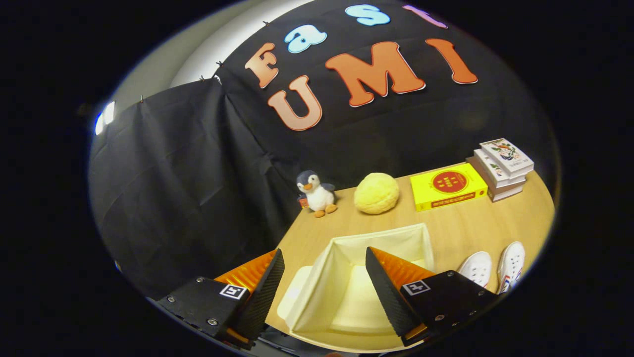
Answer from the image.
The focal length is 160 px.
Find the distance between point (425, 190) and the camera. 19.0 inches
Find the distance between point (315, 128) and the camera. 32.8 inches
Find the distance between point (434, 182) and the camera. 19.4 inches
